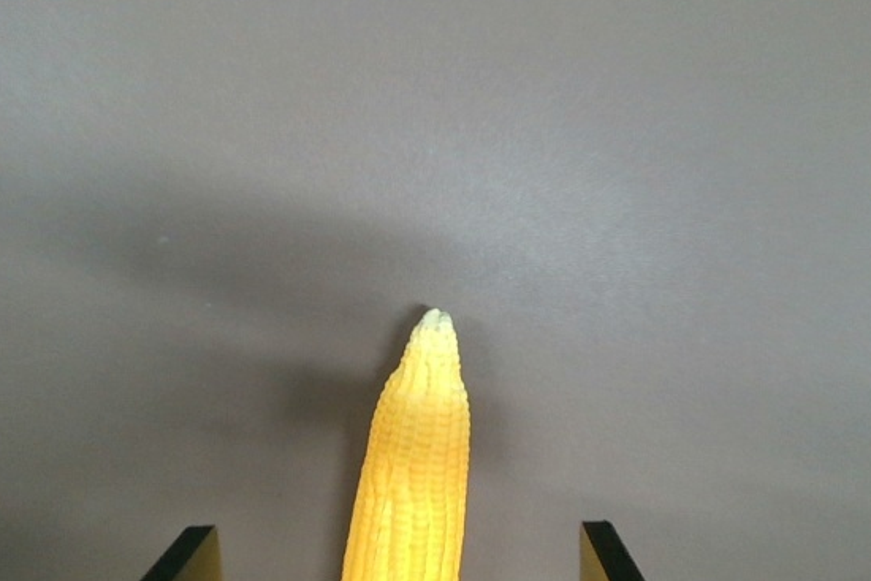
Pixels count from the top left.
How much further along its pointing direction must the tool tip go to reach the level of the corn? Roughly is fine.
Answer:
6cm
